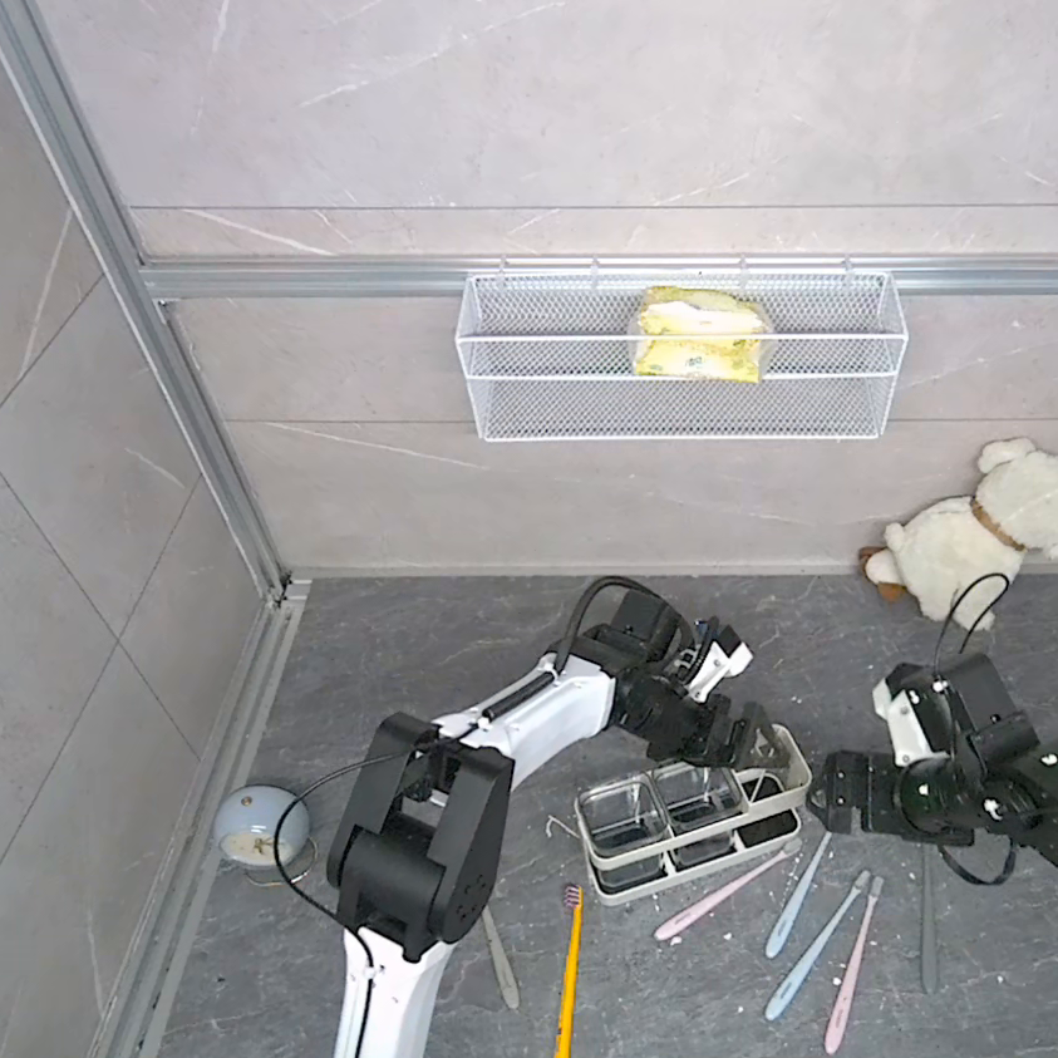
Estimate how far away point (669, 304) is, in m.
0.889
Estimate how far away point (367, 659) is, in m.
1.142
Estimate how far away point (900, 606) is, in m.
1.184
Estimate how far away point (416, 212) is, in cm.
90.2
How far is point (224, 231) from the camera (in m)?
0.918
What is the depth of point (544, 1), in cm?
76.4
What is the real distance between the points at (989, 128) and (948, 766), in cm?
59.1
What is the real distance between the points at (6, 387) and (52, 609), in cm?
19.5
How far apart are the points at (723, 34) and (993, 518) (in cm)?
59.2
